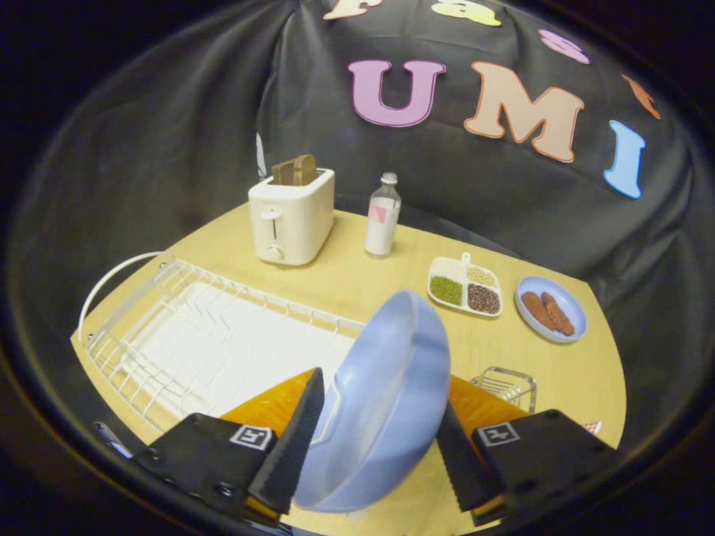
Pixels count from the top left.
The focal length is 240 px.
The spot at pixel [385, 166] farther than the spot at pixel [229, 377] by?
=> 49.5 centimeters
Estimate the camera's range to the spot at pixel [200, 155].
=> 57.7 centimeters
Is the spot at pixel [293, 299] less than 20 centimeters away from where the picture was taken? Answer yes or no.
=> no
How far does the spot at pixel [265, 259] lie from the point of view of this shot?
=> 47.0 centimeters
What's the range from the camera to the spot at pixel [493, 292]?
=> 42.5 centimeters
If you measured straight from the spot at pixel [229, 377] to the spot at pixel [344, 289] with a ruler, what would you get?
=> 25.9 centimeters
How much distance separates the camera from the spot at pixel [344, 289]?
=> 43.6 centimeters
